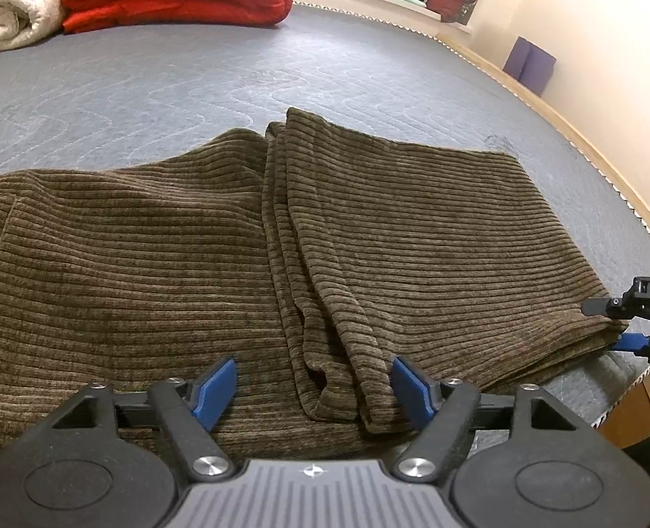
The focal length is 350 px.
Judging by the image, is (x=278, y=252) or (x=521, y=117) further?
(x=521, y=117)

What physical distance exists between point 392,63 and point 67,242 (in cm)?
84.2

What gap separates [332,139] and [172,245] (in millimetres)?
154

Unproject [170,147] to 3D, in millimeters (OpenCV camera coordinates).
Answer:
(-152, -117, 311)

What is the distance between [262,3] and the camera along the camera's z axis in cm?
69.6

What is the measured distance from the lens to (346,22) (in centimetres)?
107.8

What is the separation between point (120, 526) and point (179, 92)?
1.573ft

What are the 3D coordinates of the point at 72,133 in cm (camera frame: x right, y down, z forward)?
(-27.7, -14.9, 29.5)

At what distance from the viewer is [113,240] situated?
0.19m

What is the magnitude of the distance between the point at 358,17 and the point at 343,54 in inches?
31.93

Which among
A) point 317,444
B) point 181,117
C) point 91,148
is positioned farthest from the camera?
point 181,117

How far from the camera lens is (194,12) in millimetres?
673

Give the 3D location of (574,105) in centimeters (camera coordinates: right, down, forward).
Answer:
(112.8, -73.2, 117.7)

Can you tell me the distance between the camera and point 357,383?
157 millimetres

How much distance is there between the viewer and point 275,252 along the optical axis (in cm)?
21.6

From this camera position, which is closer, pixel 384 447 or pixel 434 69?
pixel 384 447

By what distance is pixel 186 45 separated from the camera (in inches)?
21.76

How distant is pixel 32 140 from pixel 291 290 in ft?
1.17

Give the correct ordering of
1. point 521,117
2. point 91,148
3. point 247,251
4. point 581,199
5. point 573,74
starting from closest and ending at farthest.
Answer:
1. point 247,251
2. point 91,148
3. point 581,199
4. point 521,117
5. point 573,74

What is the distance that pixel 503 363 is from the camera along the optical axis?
19.9 cm

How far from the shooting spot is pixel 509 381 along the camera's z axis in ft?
0.68

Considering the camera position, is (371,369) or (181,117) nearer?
(371,369)

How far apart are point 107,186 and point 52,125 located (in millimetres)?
237
